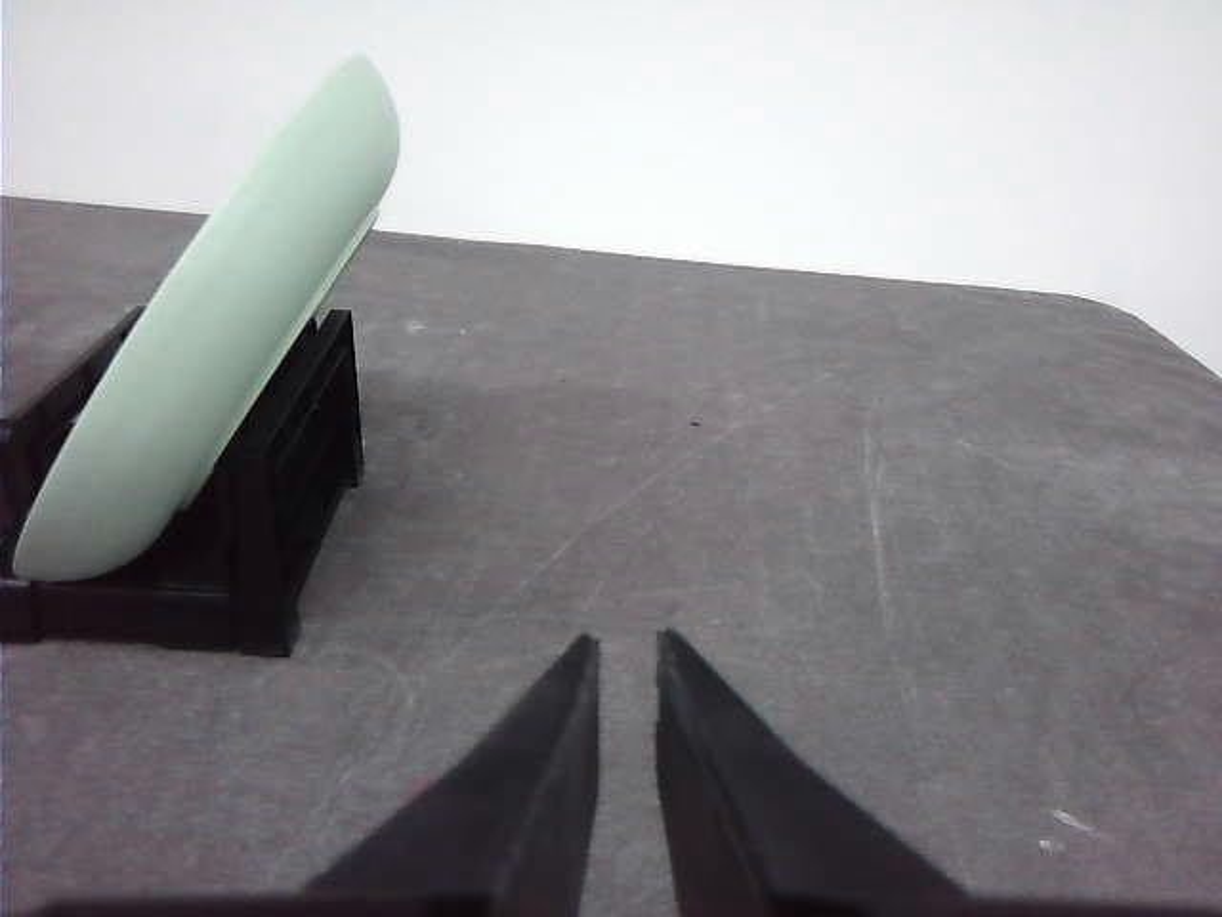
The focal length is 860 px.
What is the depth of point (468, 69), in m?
0.642
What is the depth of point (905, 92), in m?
0.653
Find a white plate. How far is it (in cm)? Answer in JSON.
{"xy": [214, 333], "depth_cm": 21.1}
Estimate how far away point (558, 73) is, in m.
0.645
